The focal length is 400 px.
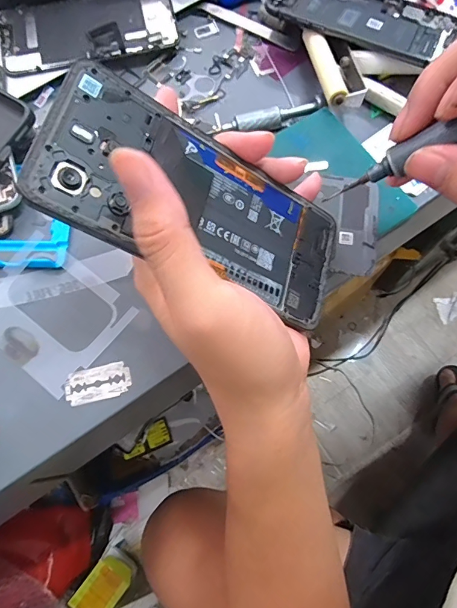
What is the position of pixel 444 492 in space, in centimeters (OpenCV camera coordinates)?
(28.8, 25.3, 52.7)

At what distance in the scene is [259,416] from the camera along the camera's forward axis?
0.193 m

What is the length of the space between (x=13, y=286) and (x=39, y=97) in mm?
168

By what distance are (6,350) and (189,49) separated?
0.949 ft

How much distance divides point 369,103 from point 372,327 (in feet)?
2.488

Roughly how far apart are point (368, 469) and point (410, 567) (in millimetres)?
482

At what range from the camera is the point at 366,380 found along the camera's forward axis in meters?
0.971

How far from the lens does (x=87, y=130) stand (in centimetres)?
17.7

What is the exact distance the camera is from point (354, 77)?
1.012 feet

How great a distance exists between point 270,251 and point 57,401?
0.539ft

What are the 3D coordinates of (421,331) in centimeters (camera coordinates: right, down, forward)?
(48.1, 7.1, 99.5)

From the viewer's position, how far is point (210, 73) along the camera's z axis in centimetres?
34.4

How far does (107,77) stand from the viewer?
0.186 meters

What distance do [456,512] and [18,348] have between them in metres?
0.544

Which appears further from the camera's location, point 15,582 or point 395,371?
point 395,371

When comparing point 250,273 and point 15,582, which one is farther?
point 15,582

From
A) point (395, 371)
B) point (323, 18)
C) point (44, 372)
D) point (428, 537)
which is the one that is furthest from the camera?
point (395, 371)

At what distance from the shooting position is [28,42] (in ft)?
1.112

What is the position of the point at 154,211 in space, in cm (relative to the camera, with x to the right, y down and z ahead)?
(-2.8, -3.4, 15.1)

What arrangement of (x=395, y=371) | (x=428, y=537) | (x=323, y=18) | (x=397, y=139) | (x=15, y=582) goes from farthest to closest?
(x=395, y=371), (x=15, y=582), (x=428, y=537), (x=323, y=18), (x=397, y=139)

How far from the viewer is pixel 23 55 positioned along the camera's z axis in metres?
0.335

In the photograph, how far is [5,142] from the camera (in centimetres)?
29.2

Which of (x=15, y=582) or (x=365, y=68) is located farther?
(x=15, y=582)
